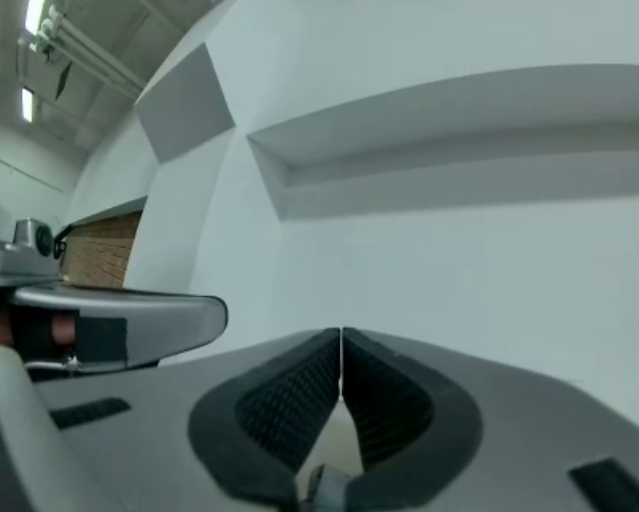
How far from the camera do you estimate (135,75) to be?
166.8 centimetres

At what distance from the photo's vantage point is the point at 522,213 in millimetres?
309

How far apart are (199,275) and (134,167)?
1.067 m

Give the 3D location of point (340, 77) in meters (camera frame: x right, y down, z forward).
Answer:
(0.035, -0.329, 0.367)

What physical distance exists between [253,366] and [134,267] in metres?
0.677

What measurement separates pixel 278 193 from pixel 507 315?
0.528m

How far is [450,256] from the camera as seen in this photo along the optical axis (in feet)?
1.198

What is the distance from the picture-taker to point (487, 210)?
34.2 cm

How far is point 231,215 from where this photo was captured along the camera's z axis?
0.459 meters

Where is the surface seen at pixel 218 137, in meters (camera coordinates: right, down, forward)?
(-0.231, -0.257, 0.478)

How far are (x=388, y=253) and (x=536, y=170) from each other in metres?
0.306

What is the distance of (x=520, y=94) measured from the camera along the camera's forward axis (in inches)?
9.56

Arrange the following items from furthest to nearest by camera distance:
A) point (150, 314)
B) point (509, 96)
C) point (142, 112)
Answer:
point (142, 112) > point (509, 96) > point (150, 314)

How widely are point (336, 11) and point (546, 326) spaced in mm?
850

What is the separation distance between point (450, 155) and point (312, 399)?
18.13 inches

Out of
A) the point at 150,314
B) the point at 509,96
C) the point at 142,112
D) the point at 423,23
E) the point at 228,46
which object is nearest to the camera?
the point at 150,314

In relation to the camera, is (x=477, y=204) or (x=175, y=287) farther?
(x=175, y=287)

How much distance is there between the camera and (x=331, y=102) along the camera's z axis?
361 mm

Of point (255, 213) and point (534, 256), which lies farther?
point (255, 213)

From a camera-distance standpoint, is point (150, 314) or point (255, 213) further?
point (255, 213)

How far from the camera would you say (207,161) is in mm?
473

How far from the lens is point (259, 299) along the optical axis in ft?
1.719

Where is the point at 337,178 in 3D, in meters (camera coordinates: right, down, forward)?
(0.040, -0.171, 0.513)
